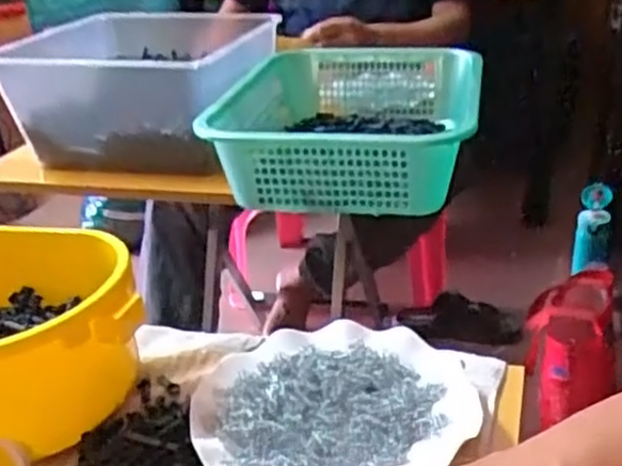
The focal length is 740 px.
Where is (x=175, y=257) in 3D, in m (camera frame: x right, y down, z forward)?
(-0.238, 0.048, 1.363)

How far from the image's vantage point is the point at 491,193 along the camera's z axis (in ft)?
6.304

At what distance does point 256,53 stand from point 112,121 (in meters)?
0.223

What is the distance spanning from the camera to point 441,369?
0.527 m

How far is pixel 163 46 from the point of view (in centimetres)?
117.5

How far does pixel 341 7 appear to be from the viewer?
1729 millimetres

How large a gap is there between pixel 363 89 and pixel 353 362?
0.695 metres

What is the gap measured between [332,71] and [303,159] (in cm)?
37.5

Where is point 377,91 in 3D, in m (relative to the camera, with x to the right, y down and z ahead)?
(0.102, -0.207, 1.144)

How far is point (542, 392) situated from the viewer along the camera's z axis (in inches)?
43.49

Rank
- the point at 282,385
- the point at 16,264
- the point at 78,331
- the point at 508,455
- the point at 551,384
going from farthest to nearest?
the point at 551,384 → the point at 16,264 → the point at 282,385 → the point at 78,331 → the point at 508,455

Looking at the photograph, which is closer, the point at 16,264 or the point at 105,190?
the point at 16,264

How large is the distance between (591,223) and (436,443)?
1.170 metres

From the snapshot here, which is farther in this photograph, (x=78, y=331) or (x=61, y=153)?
(x=61, y=153)

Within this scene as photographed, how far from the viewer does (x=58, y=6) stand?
1895 mm

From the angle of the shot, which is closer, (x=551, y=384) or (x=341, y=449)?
(x=341, y=449)

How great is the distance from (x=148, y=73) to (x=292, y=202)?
249mm

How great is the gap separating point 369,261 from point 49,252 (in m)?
0.897

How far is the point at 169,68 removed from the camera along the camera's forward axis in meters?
0.927

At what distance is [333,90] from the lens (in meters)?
1.153

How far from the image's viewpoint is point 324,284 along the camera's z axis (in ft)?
4.745

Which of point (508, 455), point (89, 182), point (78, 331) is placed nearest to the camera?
point (508, 455)

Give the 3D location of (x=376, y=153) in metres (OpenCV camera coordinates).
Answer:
(0.068, -0.080, 0.777)
